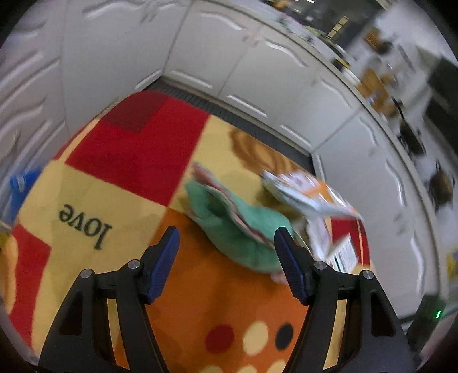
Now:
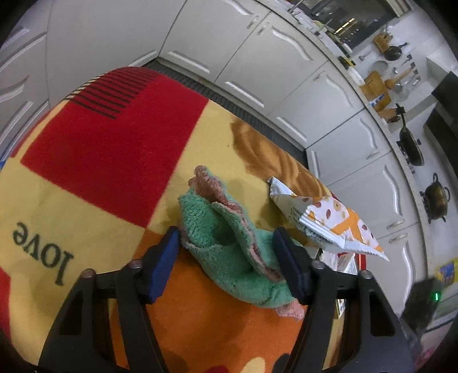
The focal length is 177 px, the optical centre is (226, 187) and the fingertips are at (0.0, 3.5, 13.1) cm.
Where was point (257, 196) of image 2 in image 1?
[251, 184]
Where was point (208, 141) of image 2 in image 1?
[211, 146]
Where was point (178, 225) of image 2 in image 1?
[187, 205]
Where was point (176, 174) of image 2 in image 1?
[187, 170]
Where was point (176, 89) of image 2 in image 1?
[183, 108]
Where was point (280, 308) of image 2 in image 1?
[274, 272]
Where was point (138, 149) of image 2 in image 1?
[158, 153]
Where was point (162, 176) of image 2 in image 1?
[176, 171]
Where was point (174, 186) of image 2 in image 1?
[186, 178]
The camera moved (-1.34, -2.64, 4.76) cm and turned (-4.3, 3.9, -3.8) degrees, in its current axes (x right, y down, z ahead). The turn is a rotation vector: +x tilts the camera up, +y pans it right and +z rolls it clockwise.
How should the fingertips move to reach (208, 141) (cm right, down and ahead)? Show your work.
Match in image 1: (211, 146)
Lens distortion: small
Without the rotation = (211, 146) rotated by (4.3, -3.9, 3.8) degrees = (202, 130)
Parallax in y = 130 - 141 = -11 px
Pixels from centre = 130 - 187 = -57 px
Depth = (focal length * move down - pixels from centre * move ahead) / parallax = (177 * (-2.64) - (-57) * 4.76) / (-11) = (-467.28 - (-271.32)) / (-11) = -195.96 / (-11) = 17.8 cm
Right of the camera ≈ -1.8 cm
Down from the camera ≈ -4.8 cm
From the fingertips = (right, down, depth) - fingertips = (-1.8, -4.8, 17.8) - (0.0, 3.5, 13.1) = (-1.8, -8.3, 4.7) cm
Would the fingertips close on that exact spot? no
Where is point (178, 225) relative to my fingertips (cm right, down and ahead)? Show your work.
Match in image 1: (187, 205)
Lens distortion: small
Without the rotation = (187, 205) rotated by (4.3, -3.9, 3.8) degrees = (174, 189)
Parallax in y = 189 - 225 = -36 px
Pixels from centre = 189 - 187 = 2 px
Depth = (focal length * move down - pixels from centre * move ahead) / parallax = (177 * (-2.64) - 2 * 4.76) / (-36) = (-467.28 - 9.52) / (-36) = -476.8 / (-36) = 13.2 cm
Right of the camera ≈ -3.8 cm
Down from the camera ≈ 2.9 cm
From the fingertips = (right, down, depth) - fingertips = (-3.8, 2.9, 13.2) - (0.0, 3.5, 13.1) = (-3.8, -0.6, 0.1) cm
Would the fingertips close on that exact spot? maybe
